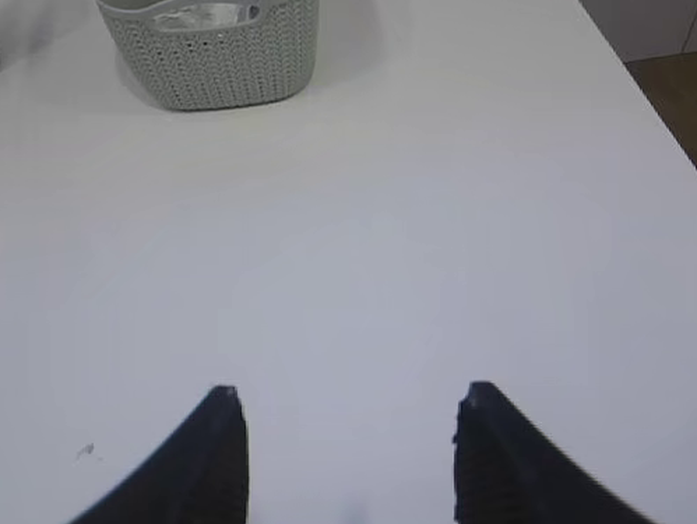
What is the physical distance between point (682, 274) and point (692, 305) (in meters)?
0.022

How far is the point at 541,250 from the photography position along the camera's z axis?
0.415 meters

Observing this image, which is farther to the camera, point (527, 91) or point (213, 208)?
point (527, 91)

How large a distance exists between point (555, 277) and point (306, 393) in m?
0.160

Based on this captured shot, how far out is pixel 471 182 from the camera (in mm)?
454

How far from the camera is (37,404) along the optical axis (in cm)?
37.0

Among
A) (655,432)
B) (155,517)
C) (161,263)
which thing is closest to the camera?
(155,517)

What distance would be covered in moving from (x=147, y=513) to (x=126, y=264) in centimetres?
36.8

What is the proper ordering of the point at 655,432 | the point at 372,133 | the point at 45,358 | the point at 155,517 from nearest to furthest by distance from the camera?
the point at 155,517 < the point at 655,432 < the point at 45,358 < the point at 372,133

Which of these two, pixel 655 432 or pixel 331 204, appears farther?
pixel 331 204

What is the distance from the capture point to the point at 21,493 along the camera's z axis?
34.0 centimetres

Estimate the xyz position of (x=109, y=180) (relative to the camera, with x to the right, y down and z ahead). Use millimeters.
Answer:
(-165, -56, 476)

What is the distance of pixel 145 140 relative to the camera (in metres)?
0.499

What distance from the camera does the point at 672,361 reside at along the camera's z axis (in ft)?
1.192

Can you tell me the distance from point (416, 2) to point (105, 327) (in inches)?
15.08

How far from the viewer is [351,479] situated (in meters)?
0.334

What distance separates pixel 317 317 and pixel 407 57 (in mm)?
254

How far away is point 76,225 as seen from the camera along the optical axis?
451 mm

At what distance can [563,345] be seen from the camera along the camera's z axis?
0.373 m

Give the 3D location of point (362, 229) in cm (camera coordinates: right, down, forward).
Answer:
(0.9, -2.0, 43.3)

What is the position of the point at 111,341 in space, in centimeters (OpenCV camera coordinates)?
(-13.5, 4.5, 39.2)

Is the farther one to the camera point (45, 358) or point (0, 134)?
point (0, 134)

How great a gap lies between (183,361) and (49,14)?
0.397 metres
